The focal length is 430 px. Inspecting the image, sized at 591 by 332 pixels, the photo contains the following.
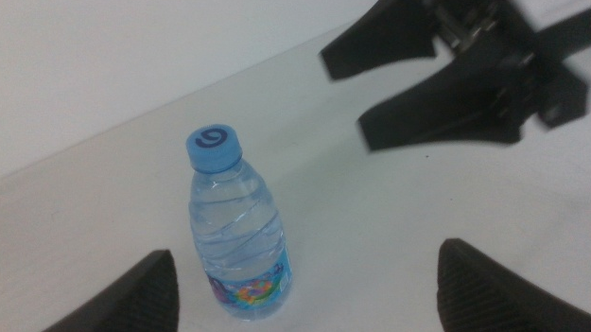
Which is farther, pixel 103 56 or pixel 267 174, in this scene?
pixel 103 56

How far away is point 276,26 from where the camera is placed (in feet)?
2.260

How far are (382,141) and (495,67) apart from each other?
58 millimetres

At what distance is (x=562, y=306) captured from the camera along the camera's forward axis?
80mm

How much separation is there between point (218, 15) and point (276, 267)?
43.4 centimetres

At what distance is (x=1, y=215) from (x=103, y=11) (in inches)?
10.65

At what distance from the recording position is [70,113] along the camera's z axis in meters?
0.569

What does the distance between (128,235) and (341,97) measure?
327 mm

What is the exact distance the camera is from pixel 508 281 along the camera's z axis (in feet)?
0.295

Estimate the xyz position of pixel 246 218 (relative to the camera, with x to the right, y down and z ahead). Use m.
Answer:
(-0.032, 0.034, 0.279)

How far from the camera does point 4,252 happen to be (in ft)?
1.507

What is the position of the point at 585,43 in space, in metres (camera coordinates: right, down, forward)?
(0.141, -0.059, 0.206)

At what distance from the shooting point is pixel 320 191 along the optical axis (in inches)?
17.98

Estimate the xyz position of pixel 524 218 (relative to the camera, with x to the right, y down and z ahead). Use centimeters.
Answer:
(20.9, 4.8, 38.8)

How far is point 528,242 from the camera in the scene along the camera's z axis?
0.368 meters

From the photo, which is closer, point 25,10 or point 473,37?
point 473,37

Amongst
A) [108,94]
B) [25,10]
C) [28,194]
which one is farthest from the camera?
[108,94]

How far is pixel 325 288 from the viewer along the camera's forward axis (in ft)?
1.191

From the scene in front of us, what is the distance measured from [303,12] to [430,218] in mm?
442

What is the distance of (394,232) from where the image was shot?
39.8 cm

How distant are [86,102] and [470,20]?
508 millimetres

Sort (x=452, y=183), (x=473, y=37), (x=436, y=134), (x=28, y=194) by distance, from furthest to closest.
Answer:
1. (x=28, y=194)
2. (x=452, y=183)
3. (x=473, y=37)
4. (x=436, y=134)

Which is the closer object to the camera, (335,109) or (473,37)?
(473,37)
